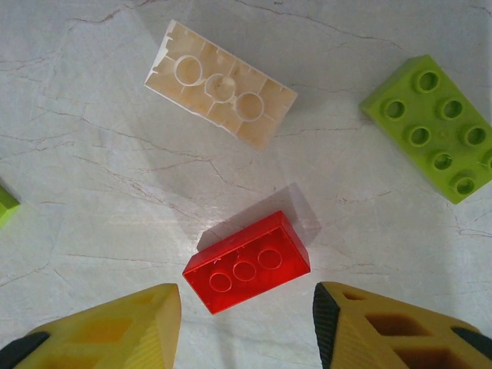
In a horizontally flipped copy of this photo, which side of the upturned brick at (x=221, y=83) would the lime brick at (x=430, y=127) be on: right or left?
Left

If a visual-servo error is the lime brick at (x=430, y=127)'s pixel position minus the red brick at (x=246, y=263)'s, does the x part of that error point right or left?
Right

